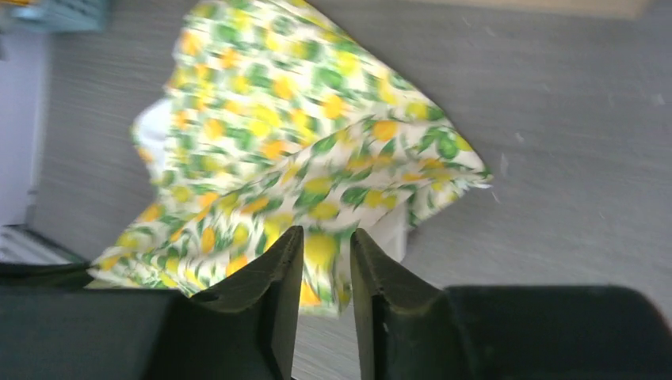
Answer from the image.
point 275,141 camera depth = 14 in
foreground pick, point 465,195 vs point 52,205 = point 465,195
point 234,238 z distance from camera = 12 in
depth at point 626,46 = 9 in
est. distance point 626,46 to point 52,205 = 31 in
